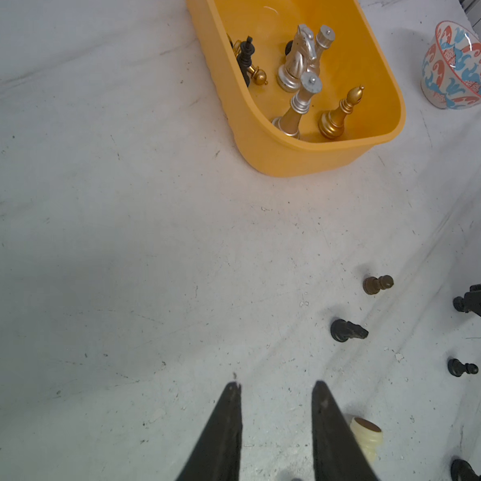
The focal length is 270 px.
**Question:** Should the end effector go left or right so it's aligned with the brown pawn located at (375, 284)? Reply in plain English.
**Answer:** Compared with the jaws, the brown pawn located at (375, 284) is off to the right.

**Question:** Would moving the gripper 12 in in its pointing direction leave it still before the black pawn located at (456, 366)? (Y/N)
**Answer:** N

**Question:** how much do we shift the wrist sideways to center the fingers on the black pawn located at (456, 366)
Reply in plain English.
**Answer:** Measured left/right from the fingertips, the black pawn located at (456, 366) sits 7.0 in to the right.

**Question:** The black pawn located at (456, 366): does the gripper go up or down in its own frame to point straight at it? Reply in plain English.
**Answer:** For pointing at the black pawn located at (456, 366), the required vertical shift in the gripper frame is down.

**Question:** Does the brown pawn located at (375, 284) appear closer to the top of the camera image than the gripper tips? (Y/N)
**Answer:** Y.

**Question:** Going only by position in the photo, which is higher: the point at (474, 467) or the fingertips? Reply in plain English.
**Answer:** In the photo, the fingertips appear higher than the point at (474, 467).

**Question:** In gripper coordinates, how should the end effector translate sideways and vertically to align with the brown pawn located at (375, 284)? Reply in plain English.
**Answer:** The in-plane displacement from the gripper axis to the brown pawn located at (375, 284) amounts to 3.7 in to the right and 2.3 in down.

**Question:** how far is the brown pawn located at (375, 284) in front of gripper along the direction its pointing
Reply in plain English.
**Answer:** For the fingertips to be even with the brown pawn located at (375, 284), the arm must advance 5.6 in.

